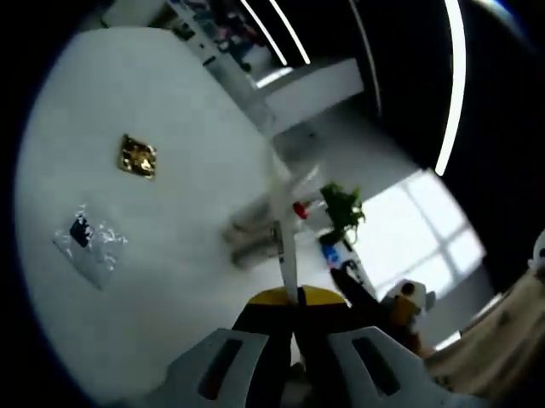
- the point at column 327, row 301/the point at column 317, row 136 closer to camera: The point at column 327, row 301.
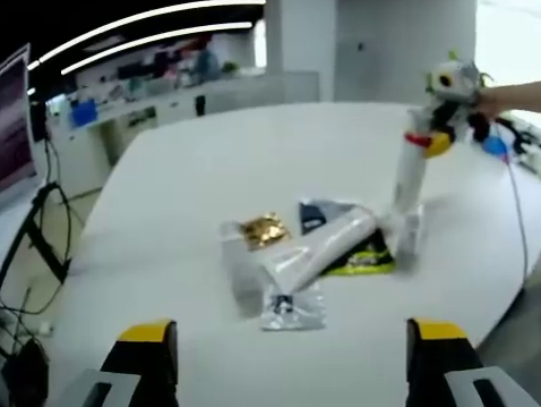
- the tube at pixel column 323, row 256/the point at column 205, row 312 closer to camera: The point at column 205, row 312.
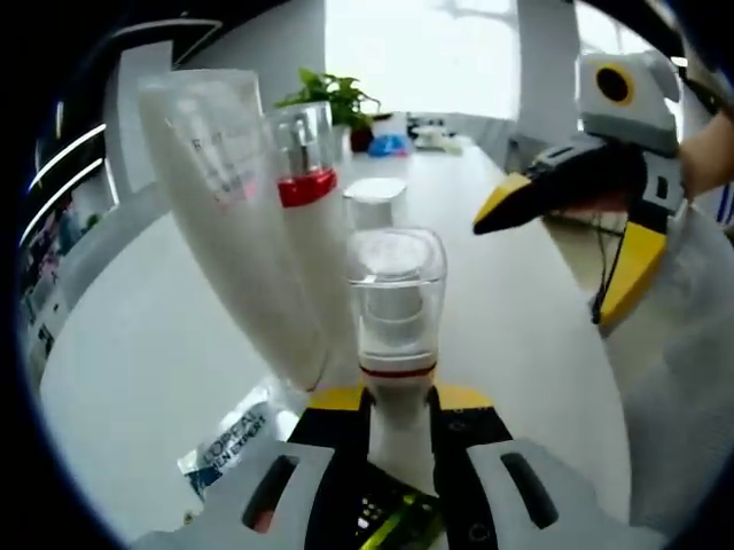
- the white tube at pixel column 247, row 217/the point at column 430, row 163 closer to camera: The white tube at pixel column 247, row 217.
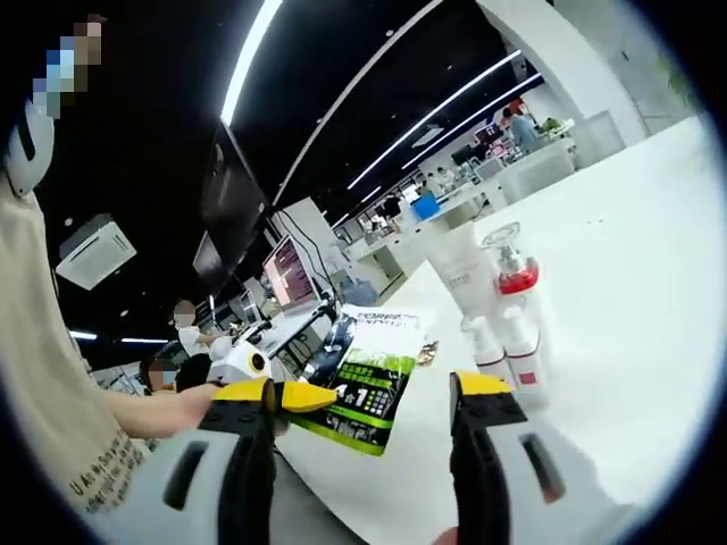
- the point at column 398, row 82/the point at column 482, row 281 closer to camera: The point at column 482, row 281.
